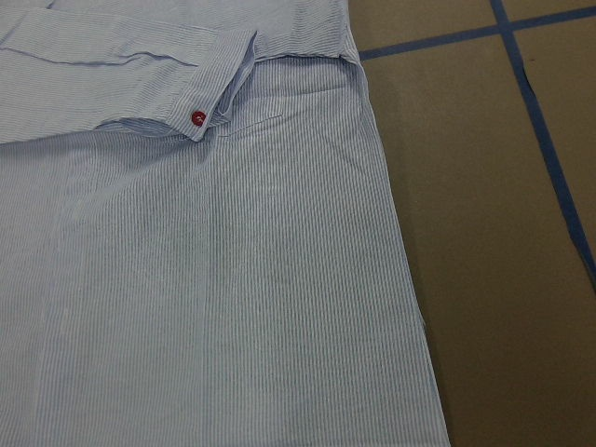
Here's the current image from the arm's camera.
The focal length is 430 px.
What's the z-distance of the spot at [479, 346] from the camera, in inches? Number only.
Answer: 11.2
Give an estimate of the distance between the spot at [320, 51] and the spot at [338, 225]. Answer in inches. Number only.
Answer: 6.3
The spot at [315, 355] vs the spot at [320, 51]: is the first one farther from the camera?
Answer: No.
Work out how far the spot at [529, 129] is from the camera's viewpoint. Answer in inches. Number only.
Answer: 13.1
